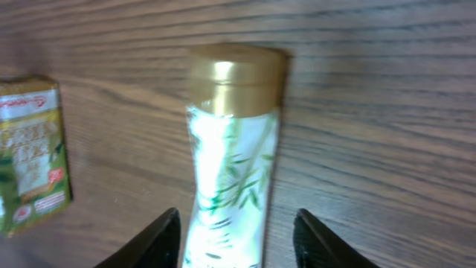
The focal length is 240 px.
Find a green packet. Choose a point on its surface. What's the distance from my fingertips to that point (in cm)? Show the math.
Where the fingertips would meet: pixel (235, 221), depth: about 9.5 cm
Green packet: pixel (35, 190), depth: about 22.2 cm
Forward = object depth - fingertip depth = 22.2 - 9.5 = 12.7 cm
Right of the fingertips: about -18.6 cm
Down from the fingertips: about 1.9 cm
Distance = sqrt(forward^2 + right^2 + down^2) = sqrt(12.7^2 + (-18.6)^2 + 1.9^2) = 22.6 cm
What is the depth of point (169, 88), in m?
0.174
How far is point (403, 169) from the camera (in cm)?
13.8
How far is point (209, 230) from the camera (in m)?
0.148
